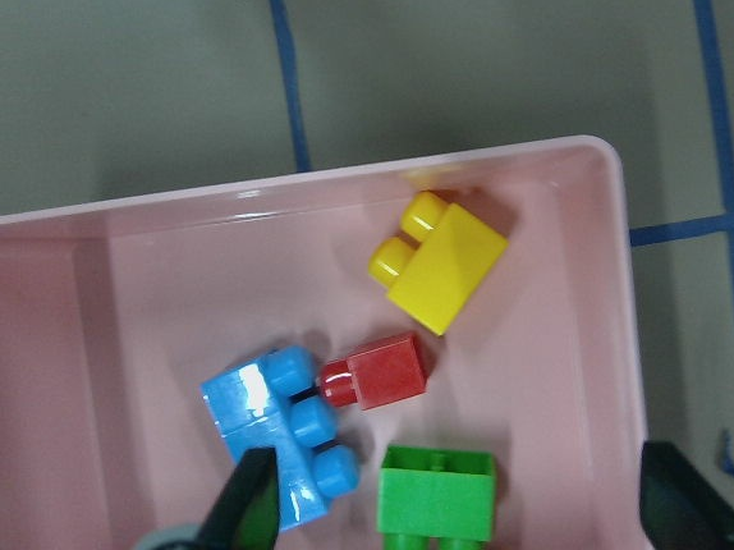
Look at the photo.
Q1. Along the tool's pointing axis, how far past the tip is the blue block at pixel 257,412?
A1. 16.4 centimetres.

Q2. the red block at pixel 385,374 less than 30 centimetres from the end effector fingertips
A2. Yes.

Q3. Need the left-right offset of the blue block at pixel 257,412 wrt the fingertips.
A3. Left: 9.8 centimetres.

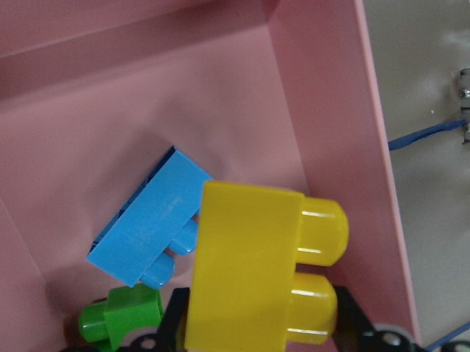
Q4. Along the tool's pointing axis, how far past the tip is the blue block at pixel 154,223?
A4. 7.3 centimetres.

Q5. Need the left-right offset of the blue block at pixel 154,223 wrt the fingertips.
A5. Left: 6.9 centimetres.

